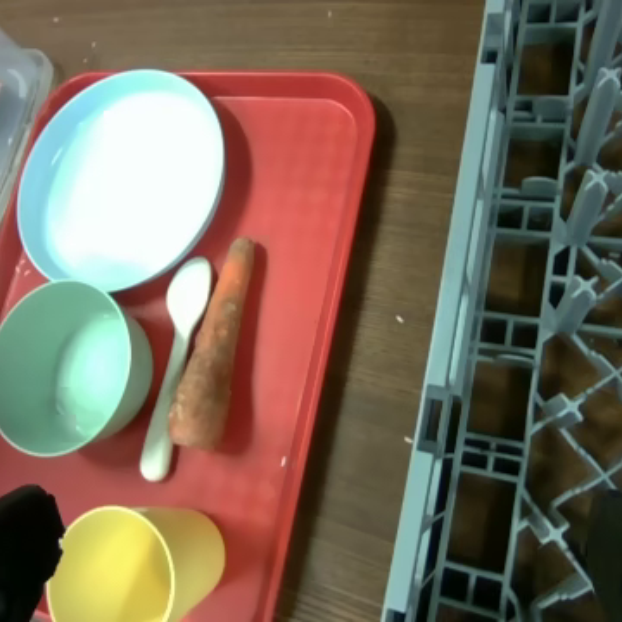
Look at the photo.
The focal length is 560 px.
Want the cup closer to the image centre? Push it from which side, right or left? left
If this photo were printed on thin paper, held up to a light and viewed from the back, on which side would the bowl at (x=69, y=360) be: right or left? right
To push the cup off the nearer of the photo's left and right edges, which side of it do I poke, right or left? right
